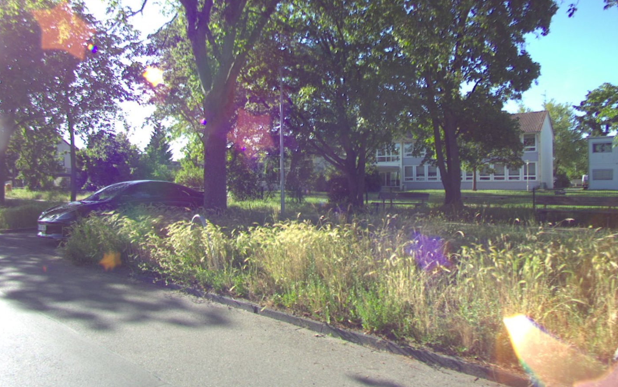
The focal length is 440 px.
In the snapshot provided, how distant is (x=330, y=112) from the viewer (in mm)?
20314

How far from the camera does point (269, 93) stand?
17.0 meters

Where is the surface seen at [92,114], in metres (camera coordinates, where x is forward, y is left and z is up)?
(21.55, 11.03, 3.92)

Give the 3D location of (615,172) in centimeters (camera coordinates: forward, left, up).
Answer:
(5482, -3664, 255)

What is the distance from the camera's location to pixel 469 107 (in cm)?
1473

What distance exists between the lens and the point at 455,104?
14226 mm

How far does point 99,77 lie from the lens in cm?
1745

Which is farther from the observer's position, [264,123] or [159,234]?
[264,123]

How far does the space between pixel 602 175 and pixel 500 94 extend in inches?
1800

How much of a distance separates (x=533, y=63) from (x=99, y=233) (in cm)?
1444

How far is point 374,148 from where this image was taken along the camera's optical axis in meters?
18.8

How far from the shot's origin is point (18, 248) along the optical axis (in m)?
10.1

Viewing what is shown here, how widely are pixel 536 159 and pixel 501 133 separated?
49.5m

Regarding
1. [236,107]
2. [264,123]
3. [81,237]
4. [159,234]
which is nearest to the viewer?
[159,234]

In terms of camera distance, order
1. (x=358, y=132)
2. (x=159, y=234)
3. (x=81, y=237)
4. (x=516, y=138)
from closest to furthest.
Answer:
(x=159, y=234) < (x=81, y=237) < (x=516, y=138) < (x=358, y=132)

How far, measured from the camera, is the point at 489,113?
574 inches

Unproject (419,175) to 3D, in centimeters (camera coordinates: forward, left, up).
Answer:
(7316, -1807, 291)

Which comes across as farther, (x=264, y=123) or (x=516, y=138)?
(x=264, y=123)

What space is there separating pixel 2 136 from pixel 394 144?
19597 mm

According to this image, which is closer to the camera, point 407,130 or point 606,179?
point 407,130

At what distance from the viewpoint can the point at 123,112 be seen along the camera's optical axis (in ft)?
78.7

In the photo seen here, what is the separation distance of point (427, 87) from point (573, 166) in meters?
73.5

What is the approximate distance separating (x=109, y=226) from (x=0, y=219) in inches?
335
